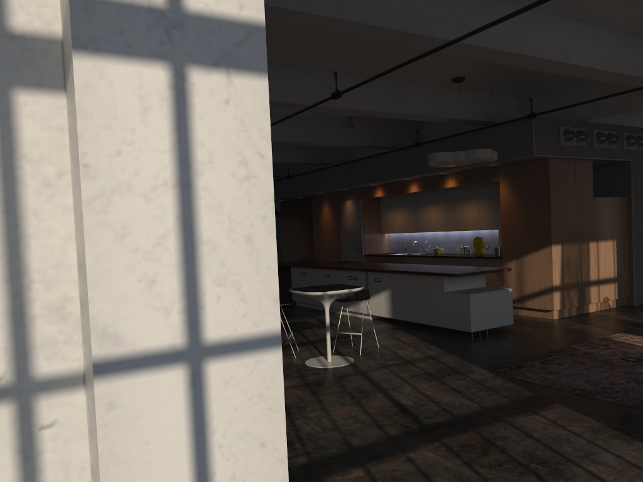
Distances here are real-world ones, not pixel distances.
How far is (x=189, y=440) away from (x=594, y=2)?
643cm

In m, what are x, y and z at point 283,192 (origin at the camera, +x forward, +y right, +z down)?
(16.46, -1.83, -1.80)

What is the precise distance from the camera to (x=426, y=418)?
15.8ft

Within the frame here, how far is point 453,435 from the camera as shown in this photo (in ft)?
14.4

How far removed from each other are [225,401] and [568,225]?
9.25 meters

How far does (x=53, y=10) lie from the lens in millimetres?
1152

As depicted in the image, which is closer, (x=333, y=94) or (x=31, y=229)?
(x=31, y=229)

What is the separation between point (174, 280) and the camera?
45.5 inches

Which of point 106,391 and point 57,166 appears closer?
point 106,391

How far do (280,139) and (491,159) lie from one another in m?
4.25

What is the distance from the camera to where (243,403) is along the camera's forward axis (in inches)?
48.8

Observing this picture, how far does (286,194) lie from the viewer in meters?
16.3

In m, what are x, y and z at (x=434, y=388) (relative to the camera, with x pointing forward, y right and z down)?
(5.69, 0.91, 1.39)

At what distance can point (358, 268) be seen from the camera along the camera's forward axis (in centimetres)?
1021

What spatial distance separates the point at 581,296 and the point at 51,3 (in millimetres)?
9858

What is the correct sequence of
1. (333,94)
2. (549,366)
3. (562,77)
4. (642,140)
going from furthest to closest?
(642,140) → (562,77) → (333,94) → (549,366)

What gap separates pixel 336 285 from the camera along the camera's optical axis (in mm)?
7342

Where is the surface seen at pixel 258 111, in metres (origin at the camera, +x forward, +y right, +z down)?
(1.25, -0.20, -0.32)

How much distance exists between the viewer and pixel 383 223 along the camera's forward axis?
14.1 meters

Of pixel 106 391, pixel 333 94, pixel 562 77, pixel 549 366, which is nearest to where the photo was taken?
pixel 106 391

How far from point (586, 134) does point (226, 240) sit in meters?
9.44

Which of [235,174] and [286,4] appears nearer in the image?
[235,174]

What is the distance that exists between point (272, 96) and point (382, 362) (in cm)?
385
